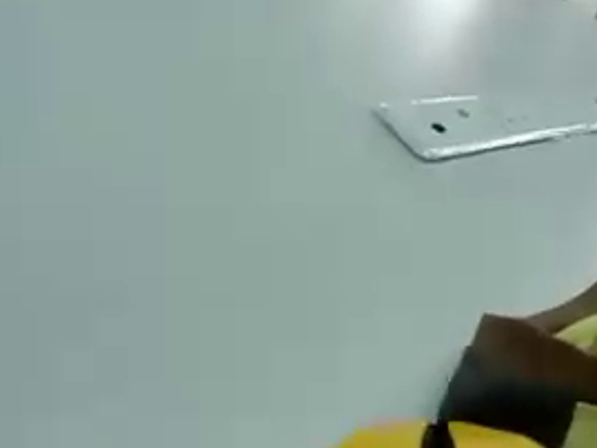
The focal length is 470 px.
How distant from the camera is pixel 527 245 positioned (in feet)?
0.712

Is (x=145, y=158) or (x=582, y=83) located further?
(x=582, y=83)

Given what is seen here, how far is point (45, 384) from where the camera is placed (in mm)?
141

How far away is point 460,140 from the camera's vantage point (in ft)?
0.907

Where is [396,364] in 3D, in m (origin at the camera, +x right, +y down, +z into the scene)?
(0.034, 0.051, 0.162)

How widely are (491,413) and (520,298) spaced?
79mm

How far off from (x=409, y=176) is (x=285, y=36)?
18.8 centimetres

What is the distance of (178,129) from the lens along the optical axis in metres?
0.252

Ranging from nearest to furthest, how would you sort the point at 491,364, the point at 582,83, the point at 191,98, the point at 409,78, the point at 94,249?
the point at 491,364
the point at 94,249
the point at 191,98
the point at 409,78
the point at 582,83

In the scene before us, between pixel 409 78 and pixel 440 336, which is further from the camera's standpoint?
pixel 409 78

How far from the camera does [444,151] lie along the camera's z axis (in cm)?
26.6

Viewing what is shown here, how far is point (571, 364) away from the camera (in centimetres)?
14.5

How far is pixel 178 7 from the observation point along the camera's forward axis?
1.279 ft

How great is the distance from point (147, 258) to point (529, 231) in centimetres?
18.7

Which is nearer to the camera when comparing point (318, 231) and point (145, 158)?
point (318, 231)

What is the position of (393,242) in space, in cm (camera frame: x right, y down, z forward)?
(4.3, 0.8, 20.8)

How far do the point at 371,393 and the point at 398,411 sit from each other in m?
0.011

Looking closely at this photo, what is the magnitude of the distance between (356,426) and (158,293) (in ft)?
0.288

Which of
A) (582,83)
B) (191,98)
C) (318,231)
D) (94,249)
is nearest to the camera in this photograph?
(94,249)

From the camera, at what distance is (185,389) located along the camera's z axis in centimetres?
14.8

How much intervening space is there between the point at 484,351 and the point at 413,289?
1.98 inches

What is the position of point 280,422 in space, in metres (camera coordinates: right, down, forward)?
(-0.009, 0.063, 0.143)

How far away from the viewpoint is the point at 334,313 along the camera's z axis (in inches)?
6.96
